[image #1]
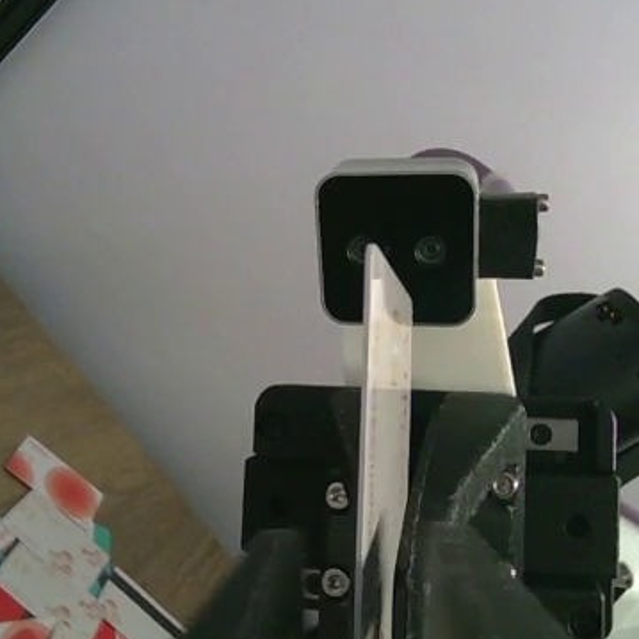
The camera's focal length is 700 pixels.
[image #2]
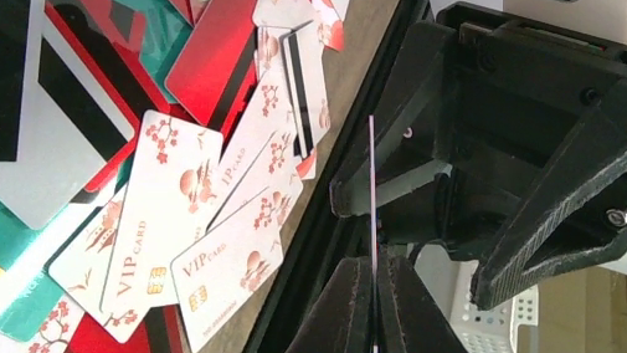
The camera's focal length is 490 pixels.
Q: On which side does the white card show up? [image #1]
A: left
